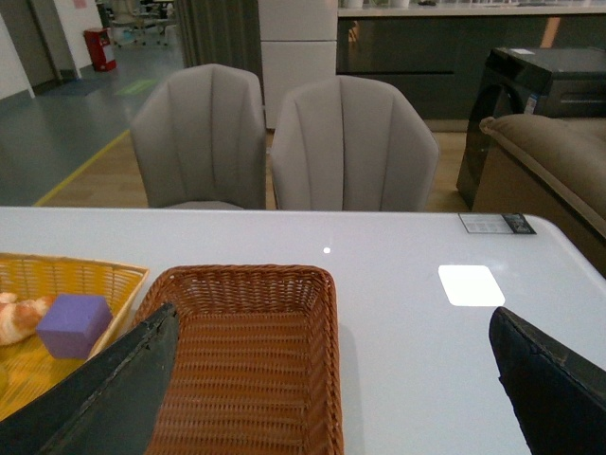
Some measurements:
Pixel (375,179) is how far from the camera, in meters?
1.074 m
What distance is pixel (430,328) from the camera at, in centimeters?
53.3 cm
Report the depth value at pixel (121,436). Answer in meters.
0.075 m
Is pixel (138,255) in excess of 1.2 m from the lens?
No
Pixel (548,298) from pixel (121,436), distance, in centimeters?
68.8 cm
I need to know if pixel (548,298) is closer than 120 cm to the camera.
Yes
